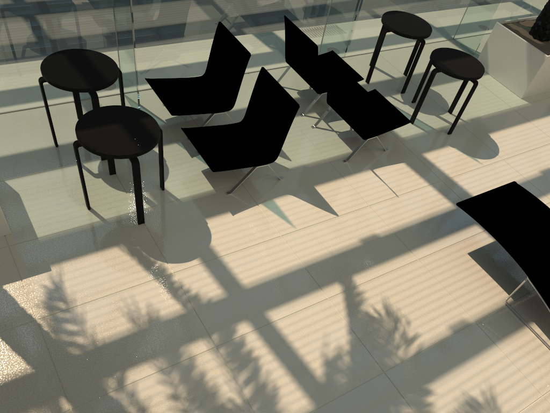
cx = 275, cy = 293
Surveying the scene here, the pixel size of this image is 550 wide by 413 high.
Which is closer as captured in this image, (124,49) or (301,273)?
(301,273)

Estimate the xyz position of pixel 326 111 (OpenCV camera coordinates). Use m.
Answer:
(0.63, -2.20, 5.66)

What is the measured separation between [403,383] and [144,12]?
456 centimetres

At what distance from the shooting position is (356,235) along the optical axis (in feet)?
15.6

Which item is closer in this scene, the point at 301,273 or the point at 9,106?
the point at 301,273

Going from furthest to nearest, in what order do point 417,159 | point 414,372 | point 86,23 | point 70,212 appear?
point 417,159, point 86,23, point 70,212, point 414,372

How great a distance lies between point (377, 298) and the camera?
14.2ft

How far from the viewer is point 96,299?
3.83 meters

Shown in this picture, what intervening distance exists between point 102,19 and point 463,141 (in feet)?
14.8

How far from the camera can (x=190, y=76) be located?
5.80m

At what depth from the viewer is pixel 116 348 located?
3.61 meters

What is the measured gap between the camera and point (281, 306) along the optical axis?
4.09 m

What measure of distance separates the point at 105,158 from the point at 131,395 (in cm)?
263

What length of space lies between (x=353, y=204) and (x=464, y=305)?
1.55 m

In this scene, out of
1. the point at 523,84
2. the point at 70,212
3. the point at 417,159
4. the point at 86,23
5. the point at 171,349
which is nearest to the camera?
the point at 171,349

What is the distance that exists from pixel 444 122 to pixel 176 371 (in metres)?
5.00

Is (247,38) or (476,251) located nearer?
(476,251)

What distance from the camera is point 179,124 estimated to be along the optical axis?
5.35 metres

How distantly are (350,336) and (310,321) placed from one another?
367 mm

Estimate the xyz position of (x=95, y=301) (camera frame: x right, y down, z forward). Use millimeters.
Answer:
(-1461, 62, 3820)

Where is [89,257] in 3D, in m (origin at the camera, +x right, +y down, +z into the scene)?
(-1.61, -0.32, 4.06)

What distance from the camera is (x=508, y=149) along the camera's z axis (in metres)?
6.17

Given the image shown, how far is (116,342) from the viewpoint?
3637mm
